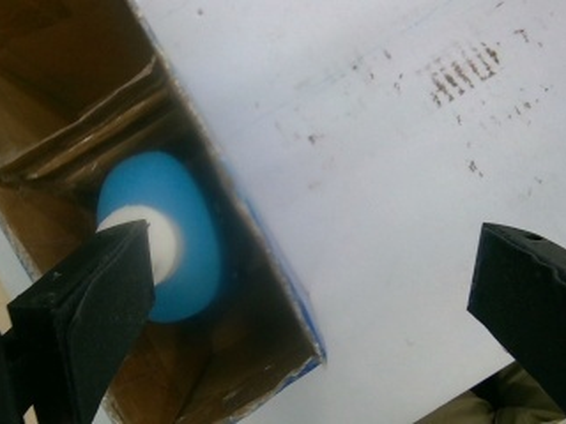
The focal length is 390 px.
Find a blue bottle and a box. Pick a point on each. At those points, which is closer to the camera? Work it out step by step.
Blue bottle: pixel (193, 204), depth ≈ 17.6 cm
Box: pixel (30, 98), depth ≈ 26.9 cm
Compare the depths: 17.6 < 26.9
Answer: blue bottle
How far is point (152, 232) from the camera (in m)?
0.136
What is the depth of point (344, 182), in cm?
34.0
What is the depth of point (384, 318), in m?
0.334
